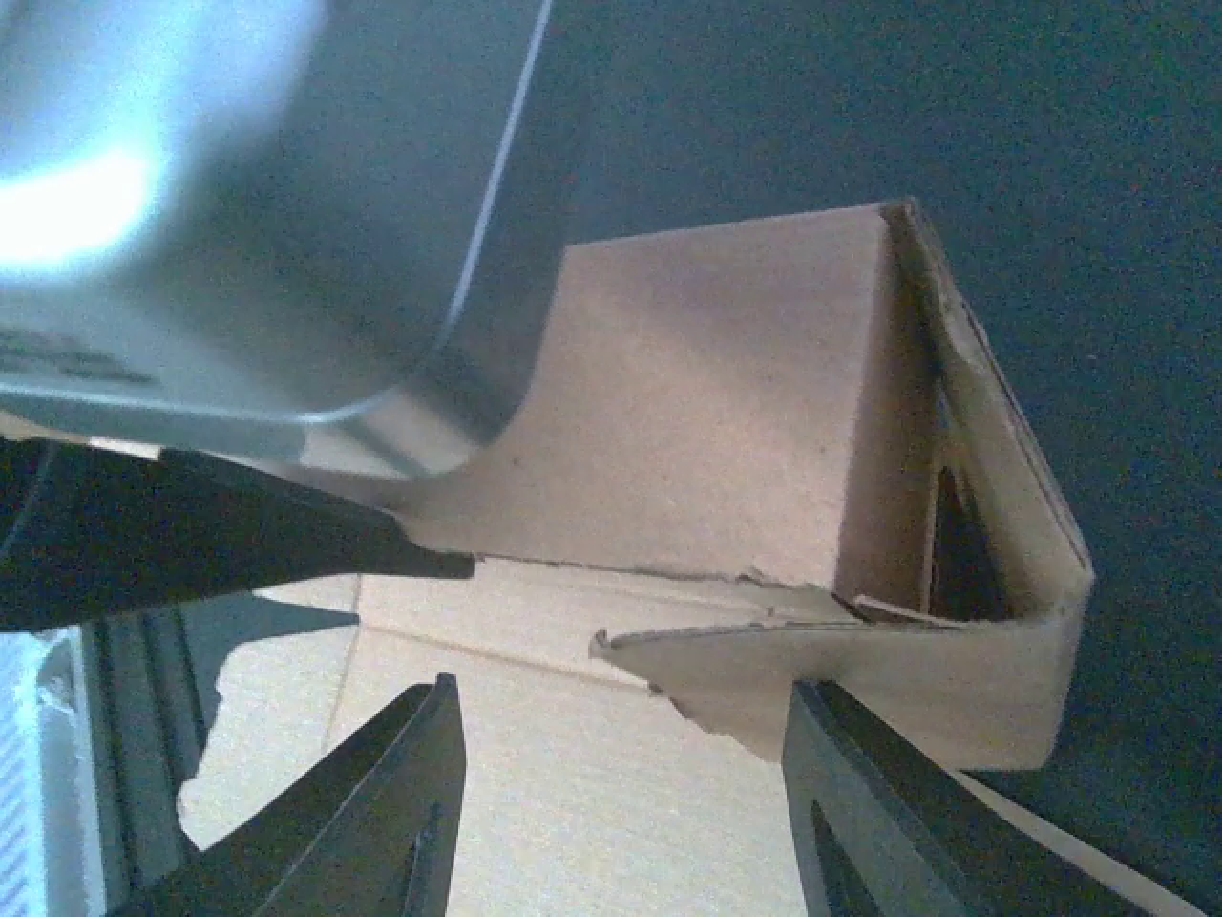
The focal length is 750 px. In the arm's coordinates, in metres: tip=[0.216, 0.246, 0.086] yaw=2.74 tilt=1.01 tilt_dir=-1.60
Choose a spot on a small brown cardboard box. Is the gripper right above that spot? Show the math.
Small brown cardboard box: at (770, 402)
Where the gripper would land: (812, 763)
Gap right in the image ≈ 0.027 m (measured parallel to the ground, though from here the point appears left of the landing spot)
Gap up in the image ≈ 0.034 m
Image right, in the arm's axes = (cos(yaw), sin(yaw)) = (cos(2.74), sin(2.74)) = (-0.920, 0.391)
Image up, in the arm's axes = (-sin(yaw), cos(yaw)) = (-0.391, -0.920)
Move = gap right · image right + gap up · image up = 0.027 · (-0.920, 0.391) + 0.034 · (-0.391, -0.920) = (-0.038, -0.021) m
New position = tip + move = (0.216, 0.246) + (-0.038, -0.021) = (0.178, 0.225) m
Distance to move = √((-0.038)² + (-0.021)²) = 0.043 m
Lined up (within 0.02 m)? 0.043 ≥ 0.02, so no
